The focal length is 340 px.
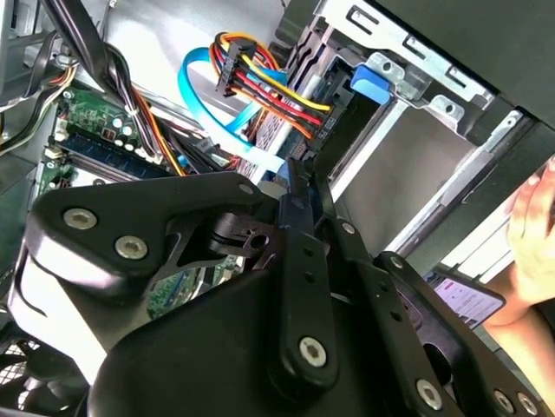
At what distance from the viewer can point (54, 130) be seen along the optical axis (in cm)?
29.4

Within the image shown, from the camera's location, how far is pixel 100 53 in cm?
17.4

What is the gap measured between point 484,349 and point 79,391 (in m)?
0.34

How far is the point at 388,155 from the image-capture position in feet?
0.85

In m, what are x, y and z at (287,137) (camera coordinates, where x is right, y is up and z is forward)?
(0.005, 0.034, 0.168)

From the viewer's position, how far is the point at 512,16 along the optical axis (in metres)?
0.12

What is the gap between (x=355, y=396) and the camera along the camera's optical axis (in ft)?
0.22

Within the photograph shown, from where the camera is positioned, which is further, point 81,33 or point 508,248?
point 508,248

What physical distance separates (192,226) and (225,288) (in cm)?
2.4

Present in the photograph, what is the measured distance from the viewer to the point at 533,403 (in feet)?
0.27

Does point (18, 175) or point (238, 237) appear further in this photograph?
point (18, 175)

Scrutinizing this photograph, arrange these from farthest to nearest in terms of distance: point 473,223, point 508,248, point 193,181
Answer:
point 508,248
point 473,223
point 193,181

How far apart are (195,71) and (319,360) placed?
27.6 cm

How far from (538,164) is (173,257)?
0.16 meters

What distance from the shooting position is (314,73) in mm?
160

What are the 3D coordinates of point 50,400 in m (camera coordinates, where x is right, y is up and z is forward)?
(-0.194, -0.167, 0.293)

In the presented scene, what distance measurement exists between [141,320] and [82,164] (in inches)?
10.73

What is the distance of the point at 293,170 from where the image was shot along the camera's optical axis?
0.15 metres

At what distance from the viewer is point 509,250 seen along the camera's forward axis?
0.41 metres

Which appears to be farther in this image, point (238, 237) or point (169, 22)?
point (169, 22)

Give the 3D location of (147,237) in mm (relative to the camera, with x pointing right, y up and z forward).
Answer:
(-28, -7, 74)

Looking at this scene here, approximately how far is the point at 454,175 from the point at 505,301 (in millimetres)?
385

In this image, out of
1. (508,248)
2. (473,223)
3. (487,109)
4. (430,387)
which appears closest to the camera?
(430,387)
